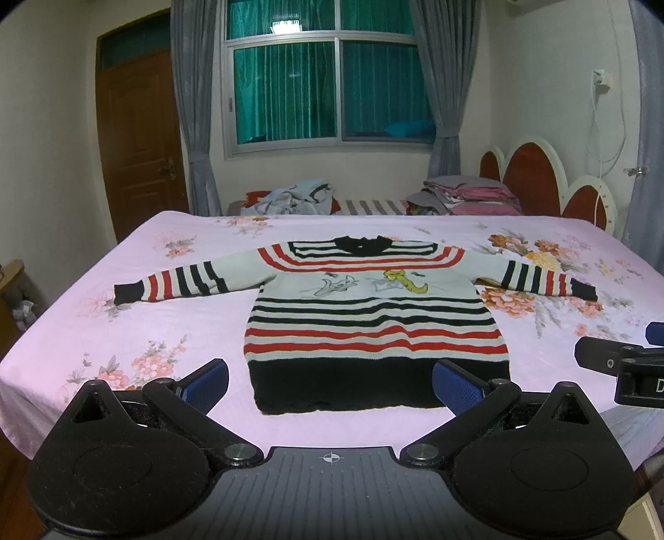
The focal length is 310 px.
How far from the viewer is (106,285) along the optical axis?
0.613m

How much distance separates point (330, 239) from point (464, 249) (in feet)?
1.245

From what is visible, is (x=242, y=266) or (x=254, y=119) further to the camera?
(x=254, y=119)

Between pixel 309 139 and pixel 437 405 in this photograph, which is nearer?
pixel 437 405

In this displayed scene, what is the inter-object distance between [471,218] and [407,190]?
1.417 meters

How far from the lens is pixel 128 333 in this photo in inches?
18.78

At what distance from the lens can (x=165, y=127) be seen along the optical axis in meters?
1.954

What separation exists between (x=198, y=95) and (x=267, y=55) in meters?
0.616

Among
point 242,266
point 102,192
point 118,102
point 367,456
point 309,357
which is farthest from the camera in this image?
point 102,192

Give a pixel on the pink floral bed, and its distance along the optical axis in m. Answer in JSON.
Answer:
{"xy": [137, 328], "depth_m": 0.492}

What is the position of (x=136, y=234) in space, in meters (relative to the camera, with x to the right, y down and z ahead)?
(-0.644, -0.177, 0.860)

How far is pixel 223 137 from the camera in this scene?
209.8 cm

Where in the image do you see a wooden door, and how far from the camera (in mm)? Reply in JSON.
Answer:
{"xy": [141, 146], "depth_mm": 2005}

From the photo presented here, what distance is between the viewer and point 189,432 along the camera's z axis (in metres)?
0.066

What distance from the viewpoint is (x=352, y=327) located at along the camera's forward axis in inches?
20.04

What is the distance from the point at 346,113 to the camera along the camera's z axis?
2.126 meters

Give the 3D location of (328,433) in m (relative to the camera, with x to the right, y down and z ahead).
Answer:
(-0.005, 0.171, 0.339)

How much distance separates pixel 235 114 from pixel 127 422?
2.519 metres

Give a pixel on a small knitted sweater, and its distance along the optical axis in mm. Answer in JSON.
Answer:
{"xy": [374, 316], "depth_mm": 536}

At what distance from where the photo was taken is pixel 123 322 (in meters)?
0.503
